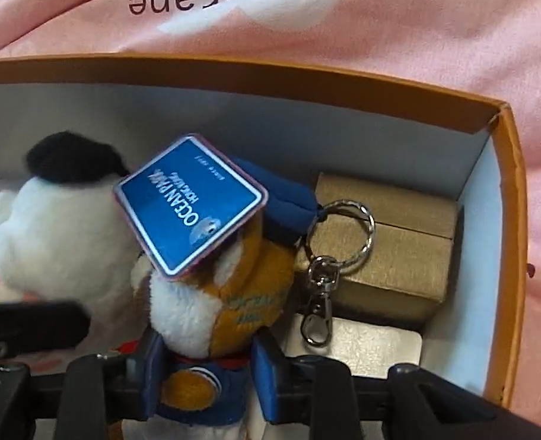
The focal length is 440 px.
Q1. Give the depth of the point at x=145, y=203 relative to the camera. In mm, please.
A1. 132 millimetres

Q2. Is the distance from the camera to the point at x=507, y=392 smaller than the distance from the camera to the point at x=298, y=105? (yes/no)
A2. Yes

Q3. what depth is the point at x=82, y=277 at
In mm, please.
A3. 145 millimetres

